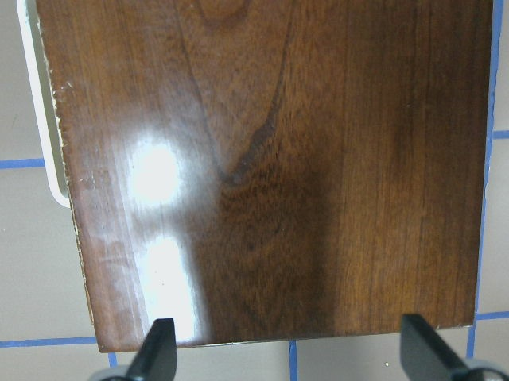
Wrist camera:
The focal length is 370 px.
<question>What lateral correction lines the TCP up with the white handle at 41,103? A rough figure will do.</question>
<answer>17 cm to the left</answer>
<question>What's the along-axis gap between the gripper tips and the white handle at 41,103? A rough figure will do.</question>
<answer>~12 cm</answer>
